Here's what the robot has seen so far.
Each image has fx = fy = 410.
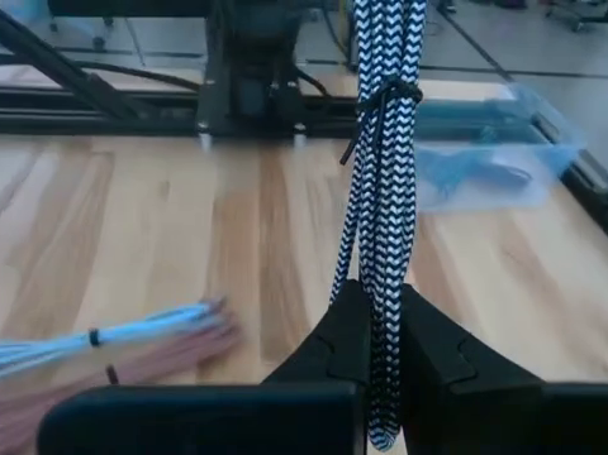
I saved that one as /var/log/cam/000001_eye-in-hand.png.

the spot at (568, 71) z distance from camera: 3.03 m
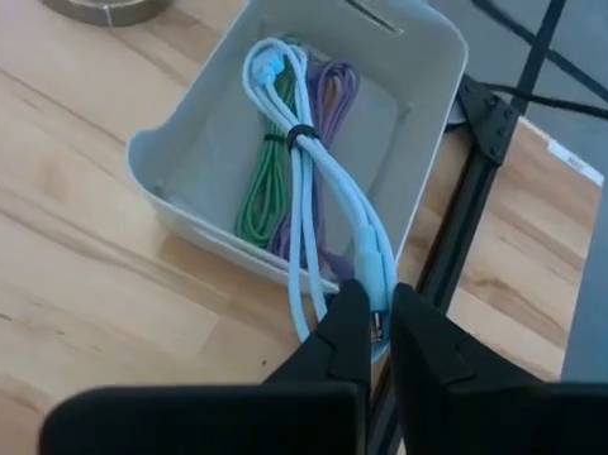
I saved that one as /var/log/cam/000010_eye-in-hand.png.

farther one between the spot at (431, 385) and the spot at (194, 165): The spot at (194, 165)
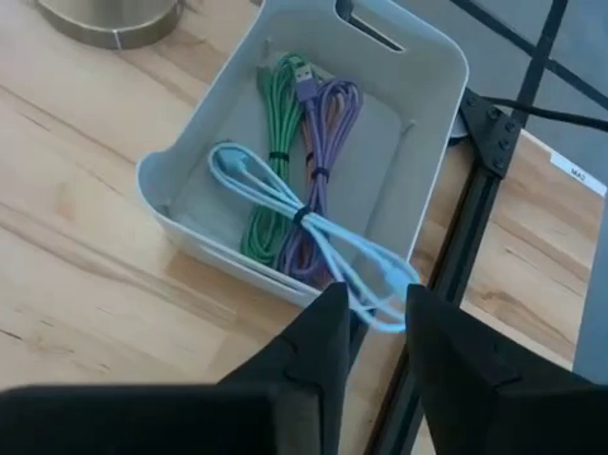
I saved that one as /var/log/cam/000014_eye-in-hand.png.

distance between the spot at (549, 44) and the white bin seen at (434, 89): 1.92 m
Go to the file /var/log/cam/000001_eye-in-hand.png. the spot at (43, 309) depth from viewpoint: 0.31 m
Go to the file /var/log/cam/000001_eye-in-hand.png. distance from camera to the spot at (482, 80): 2.78 m
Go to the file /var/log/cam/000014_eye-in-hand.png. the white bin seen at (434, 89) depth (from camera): 0.29 m
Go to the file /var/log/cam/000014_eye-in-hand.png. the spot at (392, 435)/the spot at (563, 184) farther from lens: The spot at (563, 184)
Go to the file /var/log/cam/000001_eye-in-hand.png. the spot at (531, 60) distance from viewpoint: 3.15 m
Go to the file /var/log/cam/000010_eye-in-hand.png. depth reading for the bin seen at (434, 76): 0.28 m
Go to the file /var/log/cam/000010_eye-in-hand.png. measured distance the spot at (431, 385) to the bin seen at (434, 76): 0.26 m
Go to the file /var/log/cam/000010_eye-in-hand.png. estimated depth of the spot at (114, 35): 0.29 m
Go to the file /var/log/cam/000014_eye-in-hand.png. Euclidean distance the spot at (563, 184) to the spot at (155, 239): 0.35 m
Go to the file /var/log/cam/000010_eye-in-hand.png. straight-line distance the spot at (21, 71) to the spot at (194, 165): 0.12 m
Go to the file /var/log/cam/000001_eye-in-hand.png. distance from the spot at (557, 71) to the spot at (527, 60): 0.25 m
